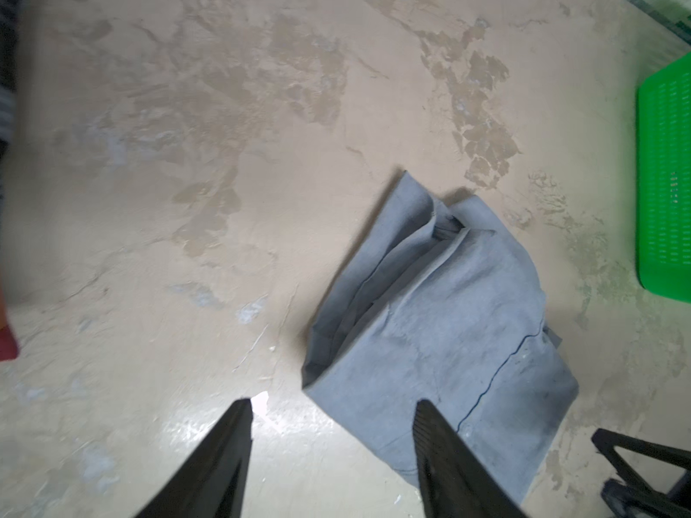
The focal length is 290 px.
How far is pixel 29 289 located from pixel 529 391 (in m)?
0.423

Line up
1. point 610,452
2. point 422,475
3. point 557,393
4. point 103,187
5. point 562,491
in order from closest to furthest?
point 422,475
point 103,187
point 610,452
point 557,393
point 562,491

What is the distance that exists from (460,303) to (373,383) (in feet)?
0.312

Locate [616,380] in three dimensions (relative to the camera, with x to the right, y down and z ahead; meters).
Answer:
(0.381, 0.159, 0.433)

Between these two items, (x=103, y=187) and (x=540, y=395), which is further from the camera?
(x=540, y=395)

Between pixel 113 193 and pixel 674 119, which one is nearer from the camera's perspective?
pixel 113 193

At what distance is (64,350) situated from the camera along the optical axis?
18.5cm

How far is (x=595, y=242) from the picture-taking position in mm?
416

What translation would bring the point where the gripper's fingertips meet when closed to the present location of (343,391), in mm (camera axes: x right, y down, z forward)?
(4, 40, 114)

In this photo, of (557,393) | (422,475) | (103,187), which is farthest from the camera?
(557,393)

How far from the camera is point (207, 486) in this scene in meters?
0.064

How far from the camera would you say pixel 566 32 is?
39.6 cm

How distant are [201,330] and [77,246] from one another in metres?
0.097

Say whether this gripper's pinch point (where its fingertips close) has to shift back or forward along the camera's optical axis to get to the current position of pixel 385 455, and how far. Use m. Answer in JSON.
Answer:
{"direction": "forward", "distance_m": 0.136}

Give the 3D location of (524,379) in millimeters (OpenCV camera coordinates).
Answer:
(176, 110, 298)

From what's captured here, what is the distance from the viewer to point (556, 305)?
0.382 meters

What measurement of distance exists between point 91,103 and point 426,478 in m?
0.276

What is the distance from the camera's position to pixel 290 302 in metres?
0.244

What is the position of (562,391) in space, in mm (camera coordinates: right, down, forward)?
(228, 130, 320)

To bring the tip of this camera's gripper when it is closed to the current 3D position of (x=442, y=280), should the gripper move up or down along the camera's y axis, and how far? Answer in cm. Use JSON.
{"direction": "up", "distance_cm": 3.2}

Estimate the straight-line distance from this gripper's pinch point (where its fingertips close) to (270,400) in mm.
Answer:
165

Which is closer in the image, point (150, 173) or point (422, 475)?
point (422, 475)

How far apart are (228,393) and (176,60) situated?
0.244 m

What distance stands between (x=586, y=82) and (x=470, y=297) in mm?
382

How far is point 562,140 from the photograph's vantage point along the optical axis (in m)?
0.390

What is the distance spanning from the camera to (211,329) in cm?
22.1

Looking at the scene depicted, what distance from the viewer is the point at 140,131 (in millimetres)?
201
